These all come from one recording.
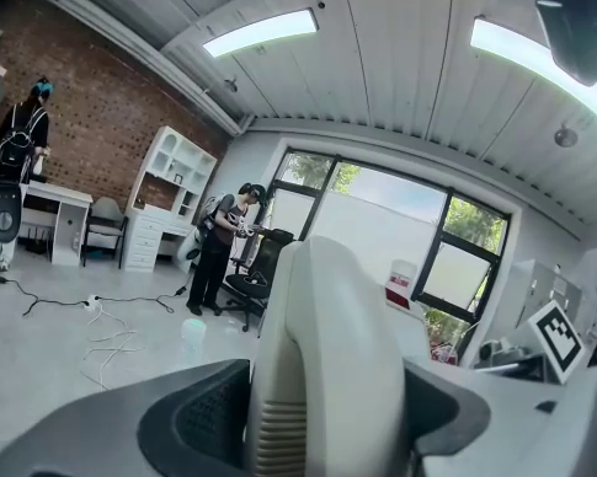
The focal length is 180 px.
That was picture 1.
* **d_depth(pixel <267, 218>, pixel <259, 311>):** 0.88 m
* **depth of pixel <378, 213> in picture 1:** 2.44 m
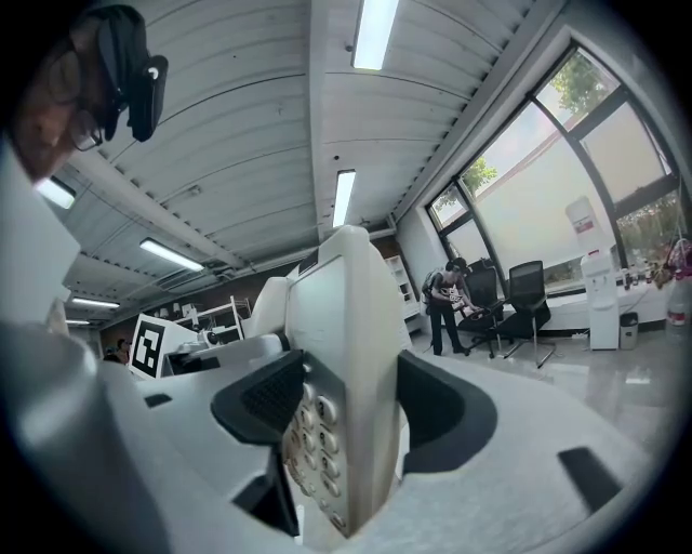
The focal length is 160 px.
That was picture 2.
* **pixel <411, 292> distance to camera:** 3.63 m
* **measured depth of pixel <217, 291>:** 3.25 m
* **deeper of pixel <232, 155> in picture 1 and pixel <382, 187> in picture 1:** pixel <232, 155> in picture 1
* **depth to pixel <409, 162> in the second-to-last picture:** 2.11 m
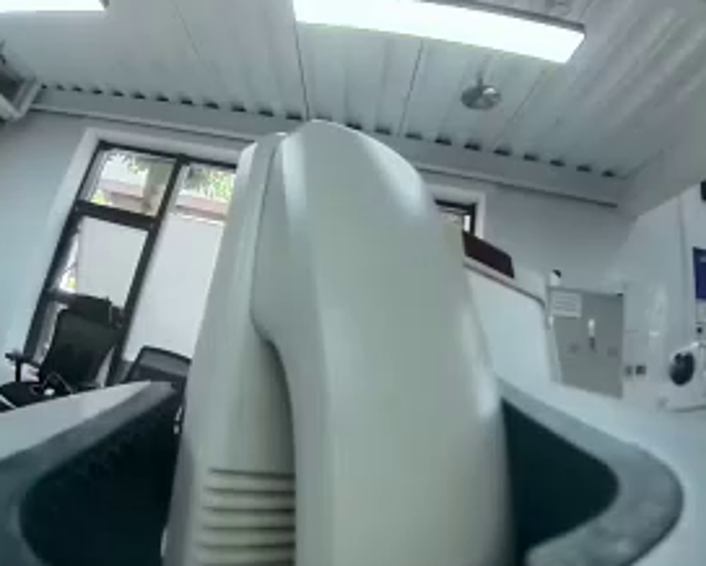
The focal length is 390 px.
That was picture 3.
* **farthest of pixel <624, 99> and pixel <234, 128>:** pixel <234, 128>
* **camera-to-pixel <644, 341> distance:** 2.45 m
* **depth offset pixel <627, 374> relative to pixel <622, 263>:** -0.60 m
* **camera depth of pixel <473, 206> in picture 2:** 2.14 m
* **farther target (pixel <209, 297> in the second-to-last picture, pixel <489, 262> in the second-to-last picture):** pixel <209, 297> in the second-to-last picture
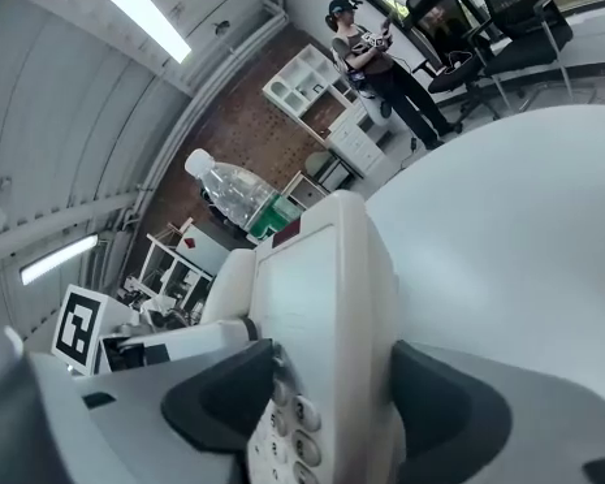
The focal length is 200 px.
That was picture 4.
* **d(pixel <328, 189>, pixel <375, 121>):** 1.40 m
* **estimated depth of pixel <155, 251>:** 2.87 m
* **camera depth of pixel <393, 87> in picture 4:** 1.26 m
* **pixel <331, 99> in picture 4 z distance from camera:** 2.68 m
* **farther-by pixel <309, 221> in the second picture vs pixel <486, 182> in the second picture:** 1.18 m
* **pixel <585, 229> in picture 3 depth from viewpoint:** 3.01 m
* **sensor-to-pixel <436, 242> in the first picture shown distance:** 2.02 m
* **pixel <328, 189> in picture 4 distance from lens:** 2.99 m
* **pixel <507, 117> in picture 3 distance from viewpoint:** 2.44 m
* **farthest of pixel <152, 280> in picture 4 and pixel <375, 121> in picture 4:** pixel <152, 280> in picture 4
